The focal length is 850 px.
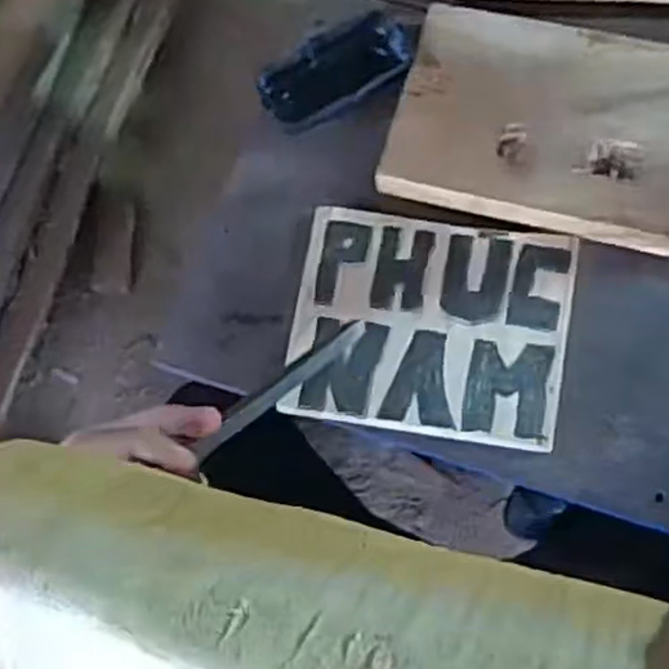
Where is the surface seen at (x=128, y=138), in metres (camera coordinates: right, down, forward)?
(-0.325, -0.302, 1.451)

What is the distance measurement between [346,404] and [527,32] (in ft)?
0.95

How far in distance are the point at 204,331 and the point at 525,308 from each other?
21.7 centimetres

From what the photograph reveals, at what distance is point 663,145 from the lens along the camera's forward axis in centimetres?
57.9

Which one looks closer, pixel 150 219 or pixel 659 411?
pixel 659 411

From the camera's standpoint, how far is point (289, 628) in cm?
12.6

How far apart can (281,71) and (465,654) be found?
57.4cm

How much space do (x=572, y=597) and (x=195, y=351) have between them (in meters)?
0.47

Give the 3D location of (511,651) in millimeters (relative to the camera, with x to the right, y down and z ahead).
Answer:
(27, 48, 121)

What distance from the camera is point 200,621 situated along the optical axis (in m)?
0.13

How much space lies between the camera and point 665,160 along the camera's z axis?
57.6cm

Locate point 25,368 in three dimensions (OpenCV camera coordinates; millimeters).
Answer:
(-460, 56, 1315)

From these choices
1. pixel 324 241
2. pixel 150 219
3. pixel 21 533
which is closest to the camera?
pixel 21 533

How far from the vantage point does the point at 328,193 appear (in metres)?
0.61

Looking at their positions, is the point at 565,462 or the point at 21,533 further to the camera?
the point at 565,462

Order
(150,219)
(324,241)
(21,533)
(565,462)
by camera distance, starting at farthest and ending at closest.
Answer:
(150,219)
(324,241)
(565,462)
(21,533)

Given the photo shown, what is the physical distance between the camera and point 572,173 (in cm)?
58.4

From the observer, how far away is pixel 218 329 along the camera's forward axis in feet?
1.95

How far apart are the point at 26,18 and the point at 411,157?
2.983ft

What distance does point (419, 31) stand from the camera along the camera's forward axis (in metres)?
0.64

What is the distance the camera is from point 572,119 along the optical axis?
1.953ft

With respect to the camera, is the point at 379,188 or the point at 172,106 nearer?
the point at 379,188

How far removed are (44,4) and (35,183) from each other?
245mm
